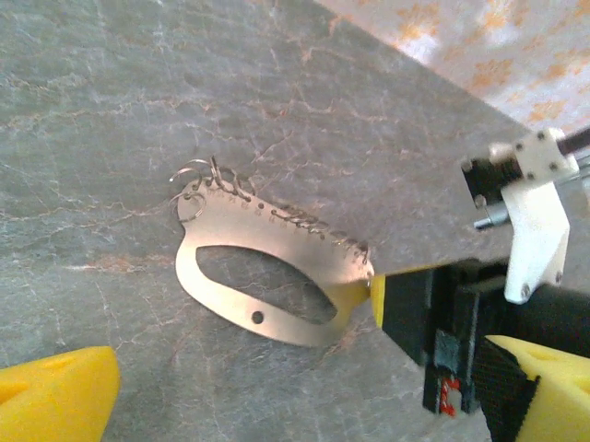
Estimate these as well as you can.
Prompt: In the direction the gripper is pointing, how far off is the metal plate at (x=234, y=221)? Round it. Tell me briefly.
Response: I'd say 15cm.

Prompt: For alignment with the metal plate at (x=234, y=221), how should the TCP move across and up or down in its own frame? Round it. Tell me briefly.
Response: Go 4cm left and 4cm down.

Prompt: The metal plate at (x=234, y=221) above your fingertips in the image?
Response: Yes.

